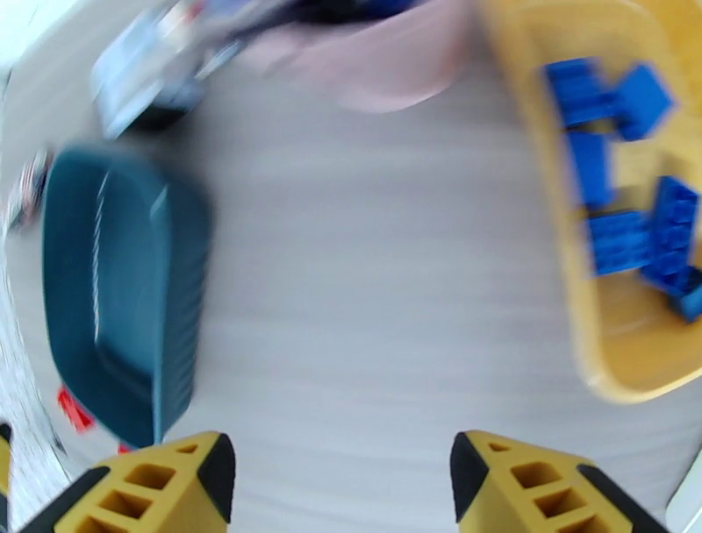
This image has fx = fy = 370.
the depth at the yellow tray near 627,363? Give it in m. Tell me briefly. The yellow tray near 627,363 lies at roughly 0.154 m from the camera.
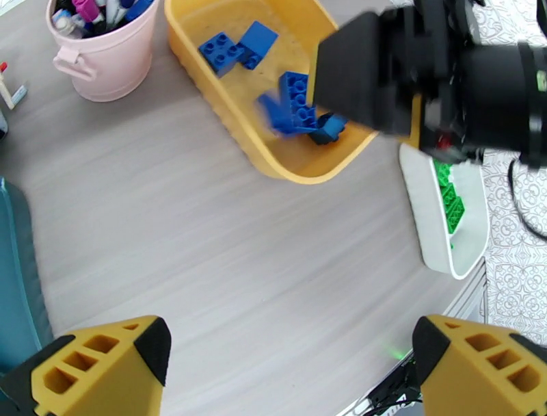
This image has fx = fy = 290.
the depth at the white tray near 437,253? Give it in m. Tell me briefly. The white tray near 437,253 lies at roughly 0.361 m from the camera.
